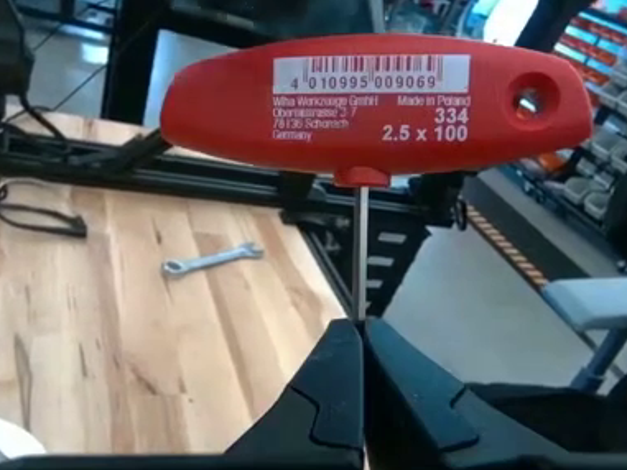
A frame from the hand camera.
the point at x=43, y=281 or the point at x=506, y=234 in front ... The point at x=43, y=281.
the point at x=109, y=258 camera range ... 50 cm.
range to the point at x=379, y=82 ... 9 cm.
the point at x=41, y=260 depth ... 47 cm.
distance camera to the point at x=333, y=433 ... 6 cm.
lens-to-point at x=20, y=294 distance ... 42 cm.
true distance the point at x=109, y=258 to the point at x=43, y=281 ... 7 cm.
